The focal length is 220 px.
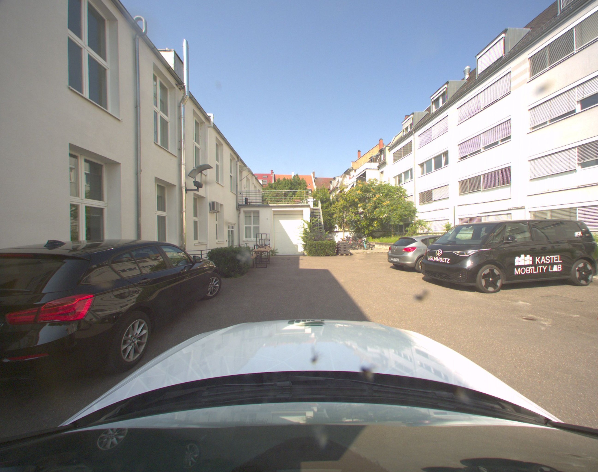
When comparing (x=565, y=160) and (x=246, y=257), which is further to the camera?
(x=565, y=160)

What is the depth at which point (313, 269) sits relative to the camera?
380 inches

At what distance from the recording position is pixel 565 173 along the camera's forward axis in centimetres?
1197

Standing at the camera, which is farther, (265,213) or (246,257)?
(265,213)

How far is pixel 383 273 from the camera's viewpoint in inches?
336

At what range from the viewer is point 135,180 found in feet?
22.3

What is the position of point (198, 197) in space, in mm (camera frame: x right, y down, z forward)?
(-5508, -1930, 11819)

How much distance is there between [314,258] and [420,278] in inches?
287

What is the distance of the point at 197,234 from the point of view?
1169 cm

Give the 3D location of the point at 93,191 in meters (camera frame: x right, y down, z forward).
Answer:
(-5.84, -1.20, 6.23)

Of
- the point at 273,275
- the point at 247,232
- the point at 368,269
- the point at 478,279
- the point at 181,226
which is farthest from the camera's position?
the point at 247,232

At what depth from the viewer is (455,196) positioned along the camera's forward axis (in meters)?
19.1

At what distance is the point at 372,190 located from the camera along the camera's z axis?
953 inches

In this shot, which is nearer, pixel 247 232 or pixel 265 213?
pixel 265 213

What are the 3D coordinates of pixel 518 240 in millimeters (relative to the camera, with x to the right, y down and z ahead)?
(5990, 166, 6215)

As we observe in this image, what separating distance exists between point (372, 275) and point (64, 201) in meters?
8.57

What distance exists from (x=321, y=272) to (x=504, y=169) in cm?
1544

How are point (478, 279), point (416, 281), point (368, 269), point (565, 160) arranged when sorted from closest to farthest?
point (478, 279)
point (416, 281)
point (368, 269)
point (565, 160)

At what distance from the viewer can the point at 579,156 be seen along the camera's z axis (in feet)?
37.5

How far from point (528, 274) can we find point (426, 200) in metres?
18.9

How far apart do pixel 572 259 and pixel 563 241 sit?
1.90 ft

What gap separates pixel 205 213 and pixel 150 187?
4416 millimetres

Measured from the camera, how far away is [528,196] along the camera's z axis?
44.7ft
